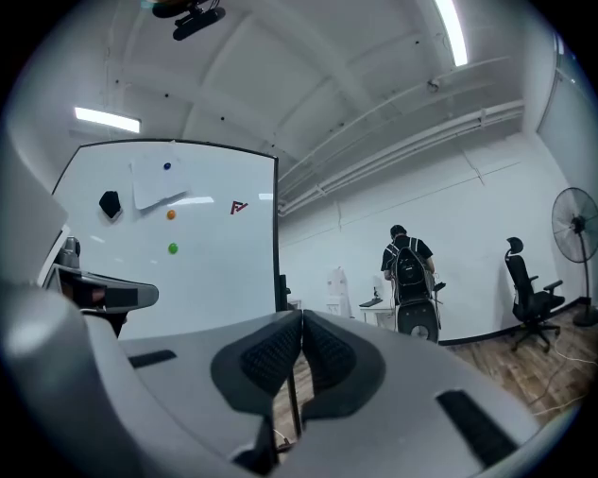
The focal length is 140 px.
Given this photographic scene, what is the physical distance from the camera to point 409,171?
196.3cm

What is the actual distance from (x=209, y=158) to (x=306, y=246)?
2935mm

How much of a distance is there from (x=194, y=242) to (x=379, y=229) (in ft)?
8.277

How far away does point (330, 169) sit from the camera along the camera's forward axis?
116.99 inches

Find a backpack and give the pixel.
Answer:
[411, 272]

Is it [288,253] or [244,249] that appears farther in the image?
[288,253]

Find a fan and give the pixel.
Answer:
(575, 220)

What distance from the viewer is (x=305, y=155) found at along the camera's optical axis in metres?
2.931

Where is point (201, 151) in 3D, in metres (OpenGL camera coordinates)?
(-0.437, 0.391, -0.509)

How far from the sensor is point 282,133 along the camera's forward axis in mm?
2419

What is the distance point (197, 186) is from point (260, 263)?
0.382 metres

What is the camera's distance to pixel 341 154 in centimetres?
262.6

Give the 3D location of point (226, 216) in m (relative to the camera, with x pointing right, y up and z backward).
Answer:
(-0.265, 0.081, -0.485)

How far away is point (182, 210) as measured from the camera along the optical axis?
418 millimetres

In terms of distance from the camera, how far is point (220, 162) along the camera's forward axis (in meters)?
0.537

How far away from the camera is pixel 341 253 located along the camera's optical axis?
2680 millimetres

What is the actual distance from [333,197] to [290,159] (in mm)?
1315

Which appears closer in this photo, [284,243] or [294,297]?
[294,297]

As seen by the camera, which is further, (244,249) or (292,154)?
(292,154)
